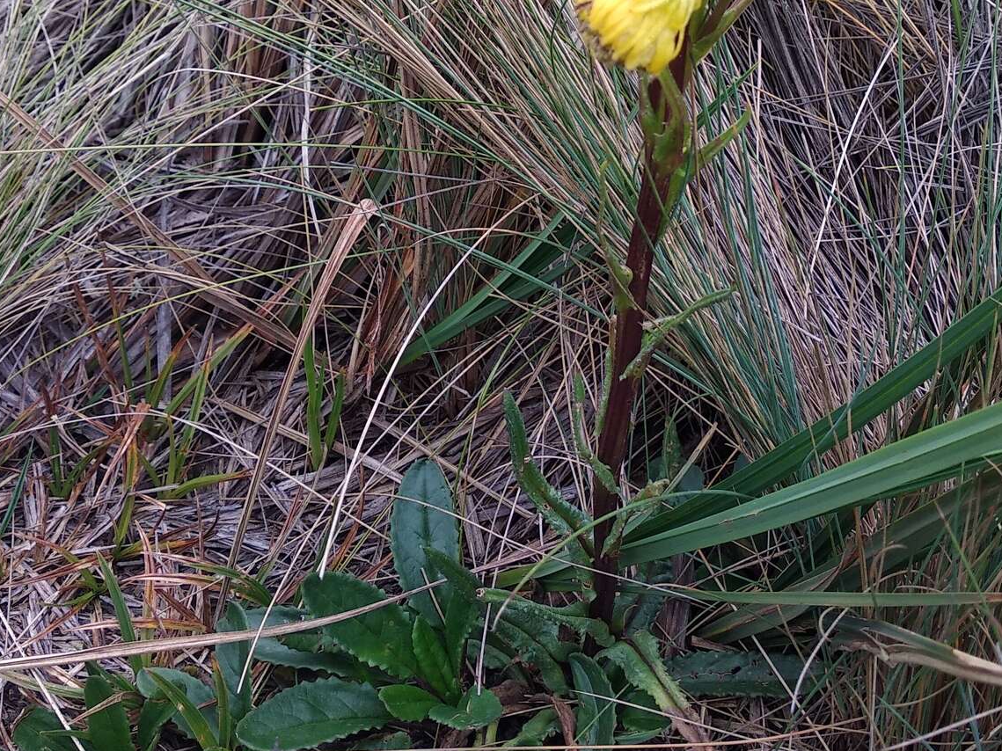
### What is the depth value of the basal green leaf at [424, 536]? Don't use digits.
Four hundred fifty-six millimetres

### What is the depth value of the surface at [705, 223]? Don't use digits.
Four hundred eighty millimetres

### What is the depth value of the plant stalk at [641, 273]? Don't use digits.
Three hundred eighty-four millimetres

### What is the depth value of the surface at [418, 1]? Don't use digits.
Four hundred ninety-nine millimetres

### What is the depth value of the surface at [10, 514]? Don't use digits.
Four hundred eighty-four millimetres

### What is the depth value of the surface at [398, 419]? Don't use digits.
Four hundred ninety-eight millimetres

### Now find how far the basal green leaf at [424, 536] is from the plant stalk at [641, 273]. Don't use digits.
One hundred eighteen millimetres

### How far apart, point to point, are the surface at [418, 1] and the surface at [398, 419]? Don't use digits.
One hundred twenty-two millimetres

